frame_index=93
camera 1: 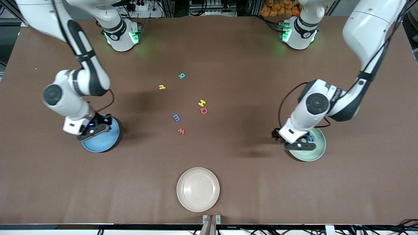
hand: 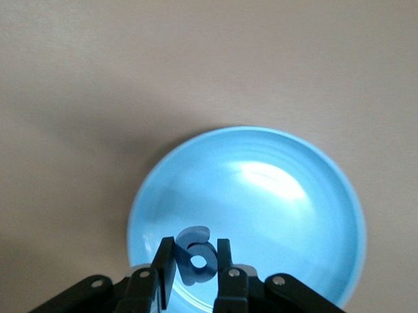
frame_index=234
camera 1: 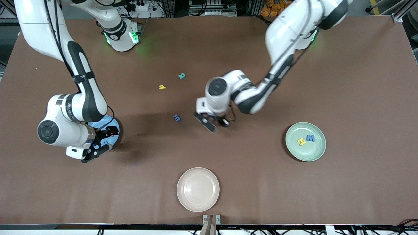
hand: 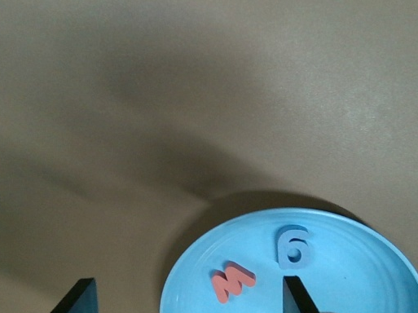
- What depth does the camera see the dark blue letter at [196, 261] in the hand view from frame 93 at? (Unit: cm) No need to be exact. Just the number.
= 16
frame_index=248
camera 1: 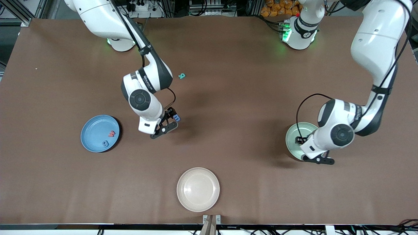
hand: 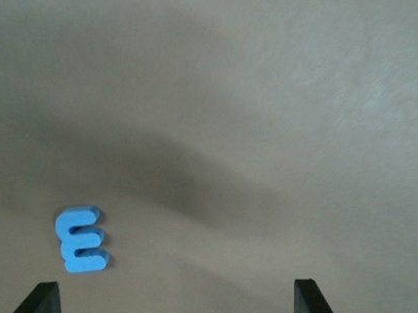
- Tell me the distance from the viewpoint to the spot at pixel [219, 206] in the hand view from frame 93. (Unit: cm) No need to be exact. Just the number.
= 24
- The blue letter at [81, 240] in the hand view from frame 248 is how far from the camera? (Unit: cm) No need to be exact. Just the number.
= 22
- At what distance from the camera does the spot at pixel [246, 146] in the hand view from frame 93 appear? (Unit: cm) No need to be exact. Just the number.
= 23
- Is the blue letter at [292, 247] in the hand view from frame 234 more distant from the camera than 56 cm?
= no
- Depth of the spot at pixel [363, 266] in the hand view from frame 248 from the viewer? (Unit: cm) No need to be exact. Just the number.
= 23
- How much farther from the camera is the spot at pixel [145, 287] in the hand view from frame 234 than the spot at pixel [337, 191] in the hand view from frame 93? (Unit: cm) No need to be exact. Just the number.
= 5
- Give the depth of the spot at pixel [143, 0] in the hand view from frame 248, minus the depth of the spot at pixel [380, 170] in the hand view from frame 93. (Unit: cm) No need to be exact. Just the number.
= -4
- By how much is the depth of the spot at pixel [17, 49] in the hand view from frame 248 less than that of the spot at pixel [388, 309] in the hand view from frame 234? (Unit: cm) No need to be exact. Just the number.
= 3
